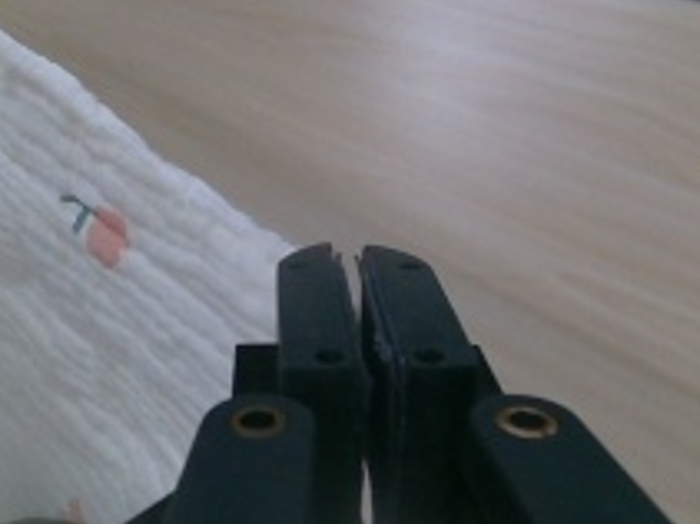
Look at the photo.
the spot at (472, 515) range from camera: 0.074 m.
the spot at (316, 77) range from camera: 0.354 m.
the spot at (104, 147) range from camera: 0.158 m.
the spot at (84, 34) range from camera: 0.419 m.
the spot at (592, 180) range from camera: 0.284 m.
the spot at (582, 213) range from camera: 0.274 m.
